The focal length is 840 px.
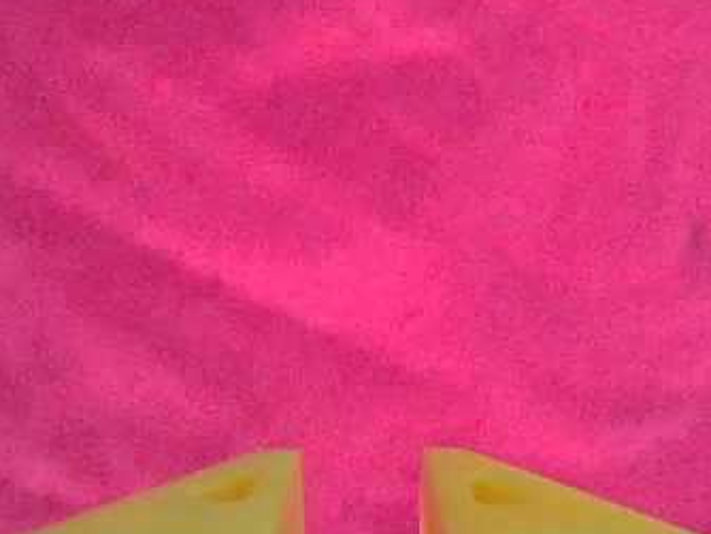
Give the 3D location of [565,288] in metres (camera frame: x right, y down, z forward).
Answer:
(0.062, 0.006, 0.248)

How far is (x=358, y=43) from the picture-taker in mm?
197

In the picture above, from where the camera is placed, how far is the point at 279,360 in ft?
0.640

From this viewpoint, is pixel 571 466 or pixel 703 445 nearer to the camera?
pixel 571 466

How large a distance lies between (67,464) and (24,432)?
0.037 ft

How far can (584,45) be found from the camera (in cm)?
24.2

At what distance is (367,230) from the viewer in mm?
205

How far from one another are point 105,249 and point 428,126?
88 mm

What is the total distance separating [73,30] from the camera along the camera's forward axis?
159 mm

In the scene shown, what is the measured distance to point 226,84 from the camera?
0.587 ft

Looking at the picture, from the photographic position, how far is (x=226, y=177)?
182 mm

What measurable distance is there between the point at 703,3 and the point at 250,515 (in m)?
0.259

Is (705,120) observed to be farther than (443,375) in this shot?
Yes

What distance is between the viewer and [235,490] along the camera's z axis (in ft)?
0.271

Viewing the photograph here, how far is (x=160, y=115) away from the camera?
0.171 m

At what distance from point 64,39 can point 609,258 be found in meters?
0.173

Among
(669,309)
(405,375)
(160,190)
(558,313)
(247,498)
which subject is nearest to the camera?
(247,498)

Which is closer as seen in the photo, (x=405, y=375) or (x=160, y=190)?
(x=160, y=190)

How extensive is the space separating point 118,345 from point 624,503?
0.178 metres

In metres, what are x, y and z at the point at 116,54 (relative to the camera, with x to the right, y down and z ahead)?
(-0.048, -0.043, 0.164)

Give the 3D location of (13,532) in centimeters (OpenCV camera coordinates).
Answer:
(-6.6, 5.1, 16.5)

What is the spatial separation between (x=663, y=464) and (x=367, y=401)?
0.416ft

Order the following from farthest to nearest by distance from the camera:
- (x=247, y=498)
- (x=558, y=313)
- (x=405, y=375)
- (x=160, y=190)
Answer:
(x=558, y=313) > (x=405, y=375) > (x=160, y=190) > (x=247, y=498)
